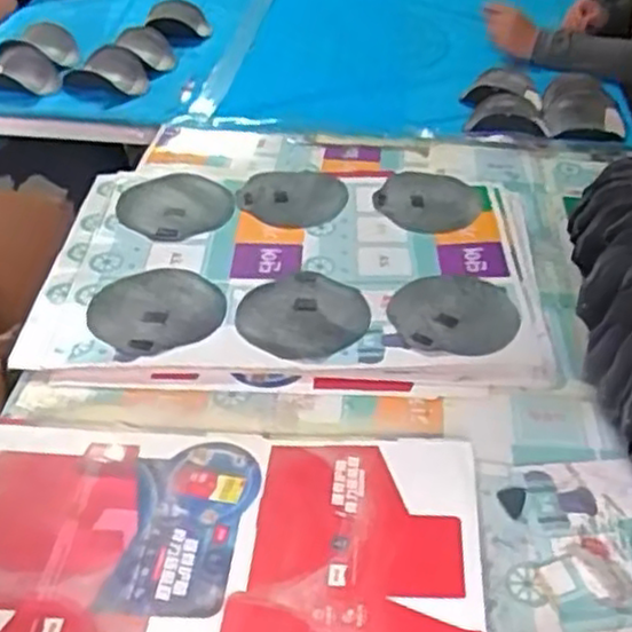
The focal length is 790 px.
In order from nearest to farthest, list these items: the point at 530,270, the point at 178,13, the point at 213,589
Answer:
1. the point at 213,589
2. the point at 530,270
3. the point at 178,13

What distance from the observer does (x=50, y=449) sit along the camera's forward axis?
0.795 m

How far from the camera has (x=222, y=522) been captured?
0.718m

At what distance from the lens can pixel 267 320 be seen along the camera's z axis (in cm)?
92.5

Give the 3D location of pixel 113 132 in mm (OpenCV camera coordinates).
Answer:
(-353, -324, 1415)

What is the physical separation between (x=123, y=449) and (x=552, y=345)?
1.617ft

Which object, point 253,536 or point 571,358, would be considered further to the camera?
point 571,358

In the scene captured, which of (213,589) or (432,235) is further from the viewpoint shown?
(432,235)

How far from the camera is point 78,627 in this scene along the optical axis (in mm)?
642

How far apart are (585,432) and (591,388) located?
2.32 inches

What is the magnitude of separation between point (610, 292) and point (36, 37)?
1200 mm

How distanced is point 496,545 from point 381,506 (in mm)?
108

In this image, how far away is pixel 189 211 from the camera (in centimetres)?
111.7

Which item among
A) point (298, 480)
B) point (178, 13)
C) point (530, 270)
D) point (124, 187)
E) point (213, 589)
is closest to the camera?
point (213, 589)

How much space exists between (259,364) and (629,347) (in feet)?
1.290

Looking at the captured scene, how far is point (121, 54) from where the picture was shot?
1465 mm

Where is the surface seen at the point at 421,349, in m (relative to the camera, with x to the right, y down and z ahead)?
(0.120, 0.038, 0.884)

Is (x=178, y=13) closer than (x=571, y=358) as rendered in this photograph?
No

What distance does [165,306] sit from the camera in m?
0.953

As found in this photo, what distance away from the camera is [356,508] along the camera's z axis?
720 mm

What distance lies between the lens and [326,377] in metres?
0.857

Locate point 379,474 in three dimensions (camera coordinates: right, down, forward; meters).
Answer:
(0.061, 0.149, 0.745)

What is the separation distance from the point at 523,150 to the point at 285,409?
70.5 centimetres
